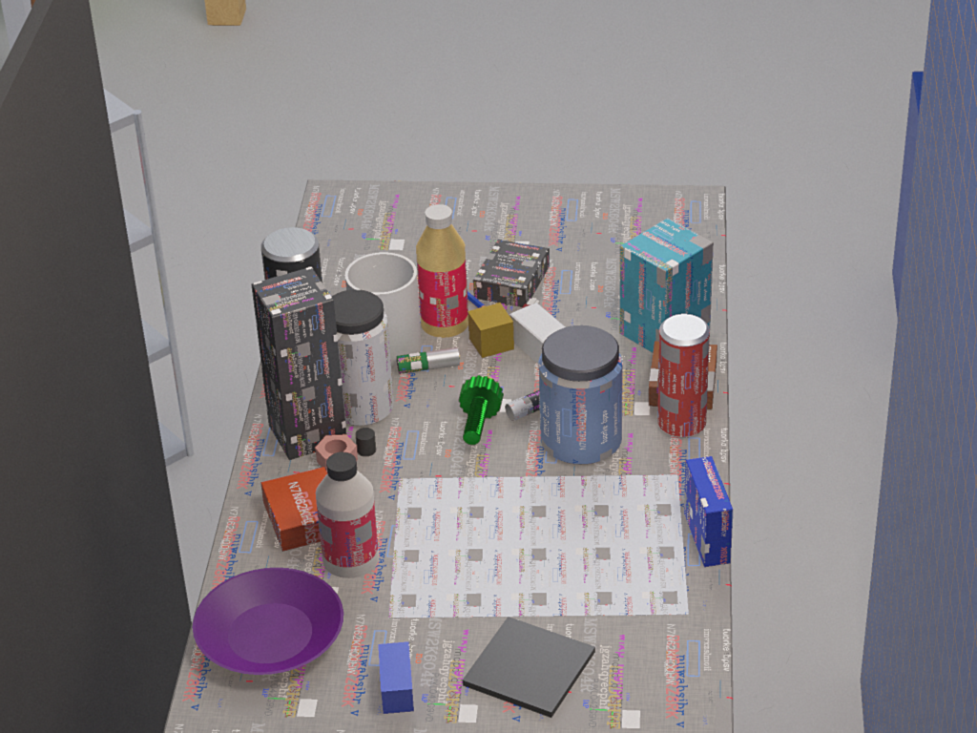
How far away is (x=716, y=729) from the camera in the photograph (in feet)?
6.631

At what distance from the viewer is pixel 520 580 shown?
7.175ft

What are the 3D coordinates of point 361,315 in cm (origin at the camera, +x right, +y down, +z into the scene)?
(-13.6, -5.4, 231.1)

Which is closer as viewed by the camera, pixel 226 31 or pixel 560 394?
pixel 560 394

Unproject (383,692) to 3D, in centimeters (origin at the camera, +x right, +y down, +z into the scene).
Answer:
(-9.9, 30.6, 203.2)

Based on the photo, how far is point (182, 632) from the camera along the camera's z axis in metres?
3.259

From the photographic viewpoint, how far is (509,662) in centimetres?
208.6

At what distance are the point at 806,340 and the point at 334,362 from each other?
71.54 inches

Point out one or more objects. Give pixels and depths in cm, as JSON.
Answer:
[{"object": "cube", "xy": [490, 330], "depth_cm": 245.8}, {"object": "battery", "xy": [427, 360], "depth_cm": 245.0}]

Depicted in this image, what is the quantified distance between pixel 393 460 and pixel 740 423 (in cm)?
153.0

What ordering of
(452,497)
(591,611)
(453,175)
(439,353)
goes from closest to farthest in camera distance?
1. (591,611)
2. (452,497)
3. (439,353)
4. (453,175)

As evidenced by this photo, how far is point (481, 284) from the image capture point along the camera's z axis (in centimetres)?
255.1

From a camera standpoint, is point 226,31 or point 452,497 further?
point 226,31

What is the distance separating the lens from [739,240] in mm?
4209

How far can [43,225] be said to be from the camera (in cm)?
248.7

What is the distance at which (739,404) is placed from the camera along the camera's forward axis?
12.510 ft

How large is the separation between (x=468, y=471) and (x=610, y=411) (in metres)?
0.167

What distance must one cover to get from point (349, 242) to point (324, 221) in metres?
0.058
